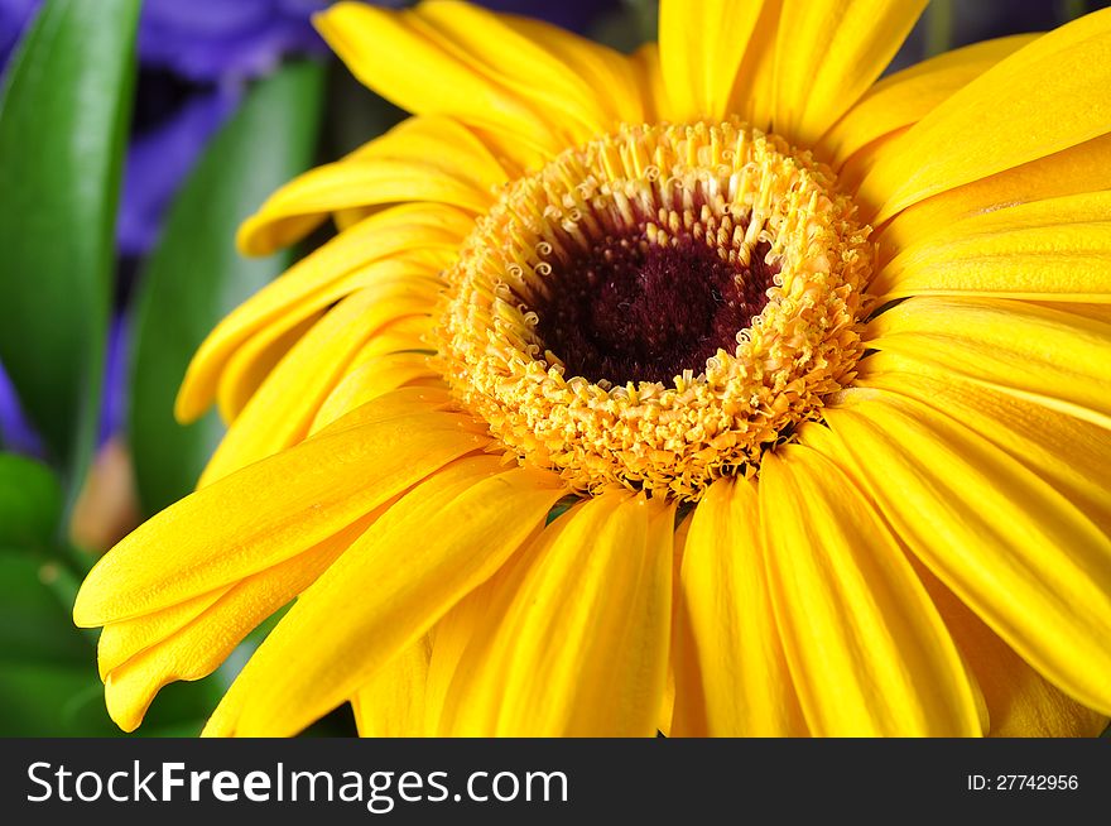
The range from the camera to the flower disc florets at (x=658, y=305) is 0.145 metres.
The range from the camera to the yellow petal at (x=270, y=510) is 0.127 metres.
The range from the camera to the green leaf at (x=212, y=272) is 0.183 metres.
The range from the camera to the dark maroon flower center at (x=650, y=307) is 0.145 metres.
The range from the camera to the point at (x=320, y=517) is 0.127 metres.
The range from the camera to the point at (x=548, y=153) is 0.154 metres.
